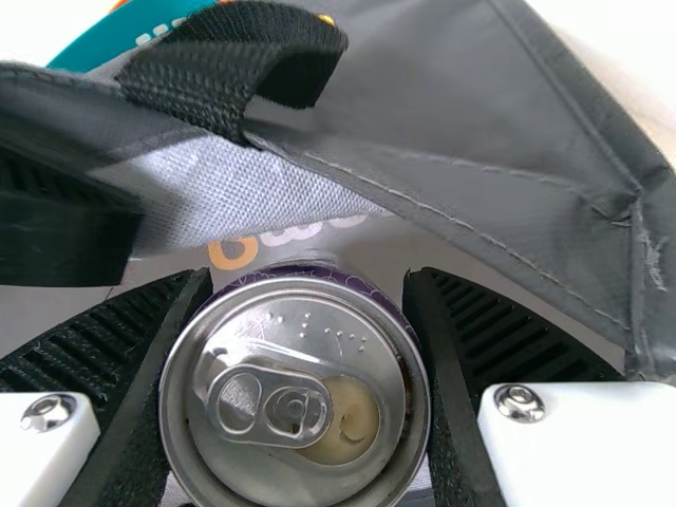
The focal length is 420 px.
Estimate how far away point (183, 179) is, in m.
0.11
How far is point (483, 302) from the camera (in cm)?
9.6
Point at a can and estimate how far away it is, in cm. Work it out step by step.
Location: (294, 390)
Opposite edges: (161, 383), (427, 383)
Apparent span = 427 - 161 = 266 px
Physical span ≈ 5.3 cm
Depth = focal length × physical span / apparent span = 420 × 5.3 / 266 = 8.4 cm
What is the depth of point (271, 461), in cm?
8.3
